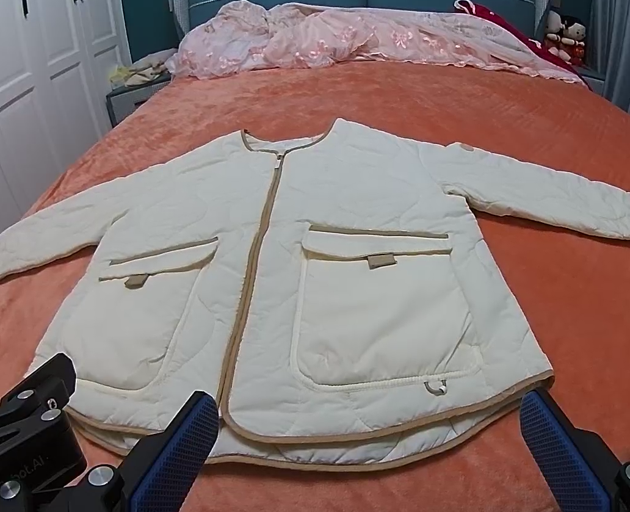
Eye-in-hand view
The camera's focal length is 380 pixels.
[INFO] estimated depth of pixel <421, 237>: 41 centimeters
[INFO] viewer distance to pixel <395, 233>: 42 centimeters
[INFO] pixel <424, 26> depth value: 131 centimeters
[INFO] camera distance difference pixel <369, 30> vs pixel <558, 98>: 34 centimeters
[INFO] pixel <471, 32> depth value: 130 centimeters
